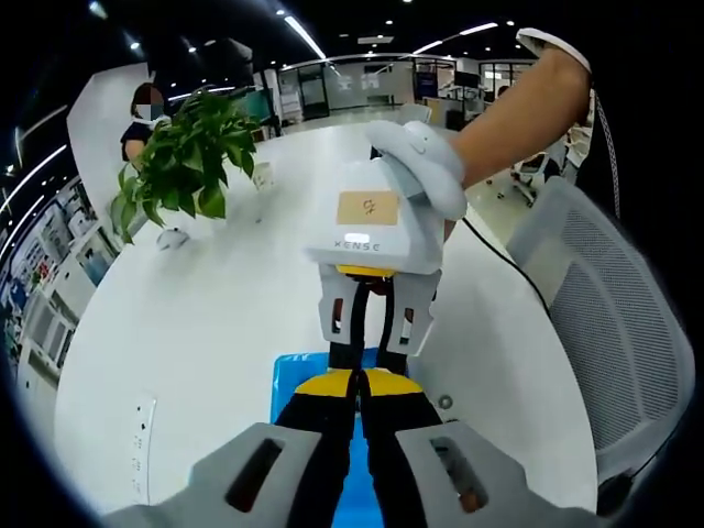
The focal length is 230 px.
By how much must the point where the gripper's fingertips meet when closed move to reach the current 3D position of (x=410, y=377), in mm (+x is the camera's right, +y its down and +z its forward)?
(54, 61, 108)

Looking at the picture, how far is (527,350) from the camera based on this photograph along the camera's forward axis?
216 millimetres

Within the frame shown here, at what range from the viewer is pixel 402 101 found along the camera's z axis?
15.153 ft

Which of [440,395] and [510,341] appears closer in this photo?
[440,395]

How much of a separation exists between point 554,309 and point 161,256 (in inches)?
34.46

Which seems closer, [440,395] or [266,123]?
[440,395]

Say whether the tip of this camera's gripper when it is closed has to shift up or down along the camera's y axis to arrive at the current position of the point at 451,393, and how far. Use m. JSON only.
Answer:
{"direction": "down", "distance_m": 0.075}

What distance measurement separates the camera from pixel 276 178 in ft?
2.283

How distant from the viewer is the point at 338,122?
4.163 metres

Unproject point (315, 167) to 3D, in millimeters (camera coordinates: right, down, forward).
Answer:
(-141, -326, 721)

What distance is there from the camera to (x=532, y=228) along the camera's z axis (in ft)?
0.987

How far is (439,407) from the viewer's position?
0.195m

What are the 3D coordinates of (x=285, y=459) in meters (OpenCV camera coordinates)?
(-0.019, 0.051, 0.043)

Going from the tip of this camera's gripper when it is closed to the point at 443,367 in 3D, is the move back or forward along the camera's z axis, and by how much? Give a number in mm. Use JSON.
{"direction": "forward", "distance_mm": 110}

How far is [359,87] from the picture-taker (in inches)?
174.38

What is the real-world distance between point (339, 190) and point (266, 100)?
1722 mm

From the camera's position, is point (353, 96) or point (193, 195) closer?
point (193, 195)

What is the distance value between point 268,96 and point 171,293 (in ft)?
5.067

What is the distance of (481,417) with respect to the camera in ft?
0.576

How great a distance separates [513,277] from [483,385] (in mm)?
183

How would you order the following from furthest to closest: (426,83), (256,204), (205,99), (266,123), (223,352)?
(426,83) > (266,123) > (256,204) > (205,99) > (223,352)

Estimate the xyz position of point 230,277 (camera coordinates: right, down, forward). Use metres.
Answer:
(-0.225, 0.022, 0.370)

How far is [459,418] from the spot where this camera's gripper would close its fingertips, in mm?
152

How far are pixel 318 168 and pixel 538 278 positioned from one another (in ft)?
2.227

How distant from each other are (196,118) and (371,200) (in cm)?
49.3

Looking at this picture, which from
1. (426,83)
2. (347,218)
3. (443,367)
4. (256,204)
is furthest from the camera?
(426,83)

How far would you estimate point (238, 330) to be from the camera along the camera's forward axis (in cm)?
28.8
